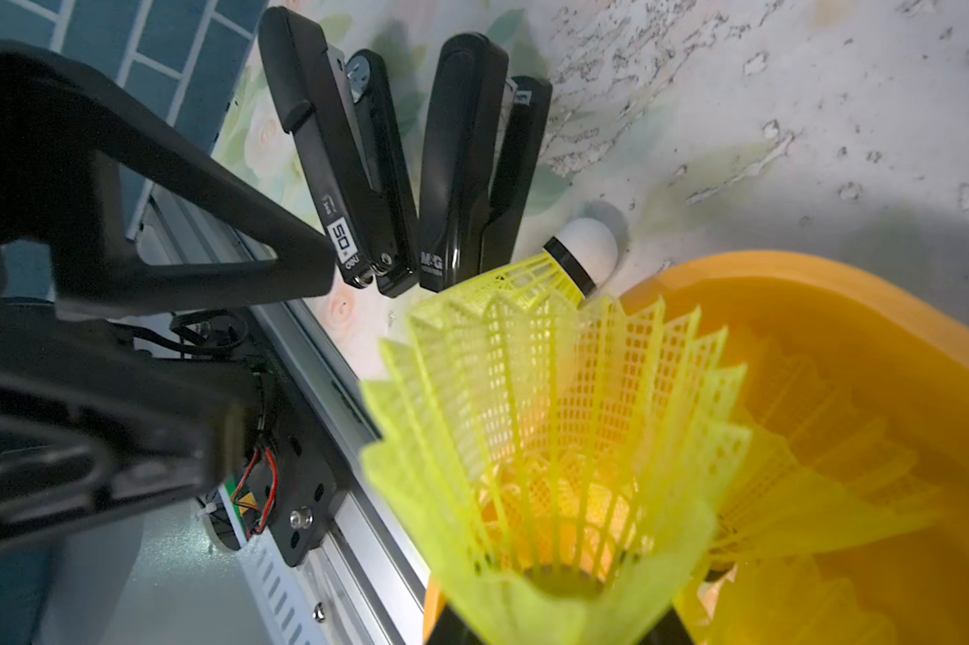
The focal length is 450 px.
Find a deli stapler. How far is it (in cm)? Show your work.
Location: (333, 98)
Edges: (311, 20), (387, 296)
Size in the image = sqrt((387 - 311)**2 + (296 - 20)**2) = 286 px
Actual size ~ 15.1 cm
Distance = focal length * actual size / size in the image = 450 * 15.1 / 286 = 23.8 cm
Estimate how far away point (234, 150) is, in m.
0.384
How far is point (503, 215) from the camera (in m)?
0.208
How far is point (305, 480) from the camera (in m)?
0.265
